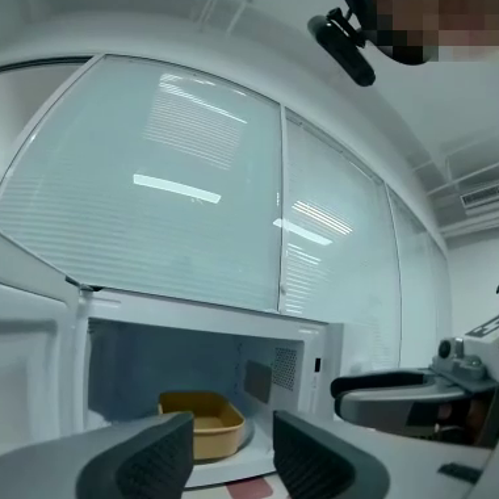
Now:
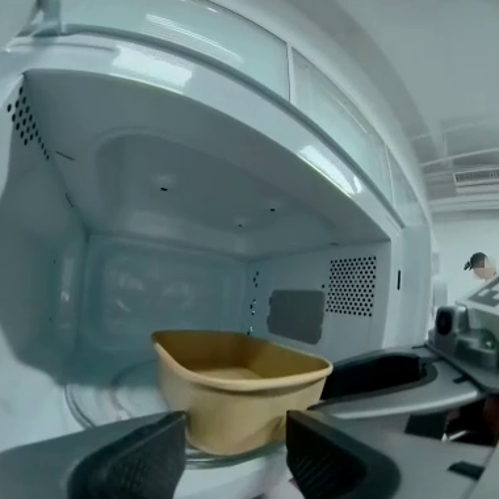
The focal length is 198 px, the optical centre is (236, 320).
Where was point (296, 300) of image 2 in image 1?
[258, 370]
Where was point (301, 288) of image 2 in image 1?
[261, 362]
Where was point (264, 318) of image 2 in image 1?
[242, 379]
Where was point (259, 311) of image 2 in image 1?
[240, 373]
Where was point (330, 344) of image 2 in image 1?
[273, 405]
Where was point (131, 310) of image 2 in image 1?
[150, 371]
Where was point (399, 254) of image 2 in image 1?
[319, 346]
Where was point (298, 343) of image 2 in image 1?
[256, 401]
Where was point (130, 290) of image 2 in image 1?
[149, 358]
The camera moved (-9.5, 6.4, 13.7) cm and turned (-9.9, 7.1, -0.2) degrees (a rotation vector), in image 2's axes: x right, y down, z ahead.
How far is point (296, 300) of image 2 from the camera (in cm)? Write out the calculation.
Match in image 1: (258, 370)
Lens distortion: small
Corrected for the turn = (258, 370) rotated by (9.9, -7.1, 0.2) degrees = (233, 335)
Disparity in x = 233 - 296 = -63 px
Pixels from centre = 233 - 236 = -3 px
Depth = (focal length × move right - pixels from centre × move ahead) / disparity = (198 × (-9.5) - (-3) × 13.7) / (-63) = (-1881 - (-41.1)) / (-63) = -1839.9 / (-63) = 29.2 cm
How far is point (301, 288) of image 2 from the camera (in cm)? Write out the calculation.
Match in image 1: (261, 362)
Lens distortion: small
Corrected for the turn = (261, 362) rotated by (9.9, -7.1, 0.2) degrees = (236, 327)
Disparity in x = 236 - 301 = -65 px
Pixels from centre = 236 - 236 = 0 px
Depth = (focal length × move right - pixels from centre × move ahead) / disparity = (198 × (-9.5) - 0 × 13.7) / (-65) = (-1881 - 0) / (-65) = -1881 / (-65) = 28.9 cm
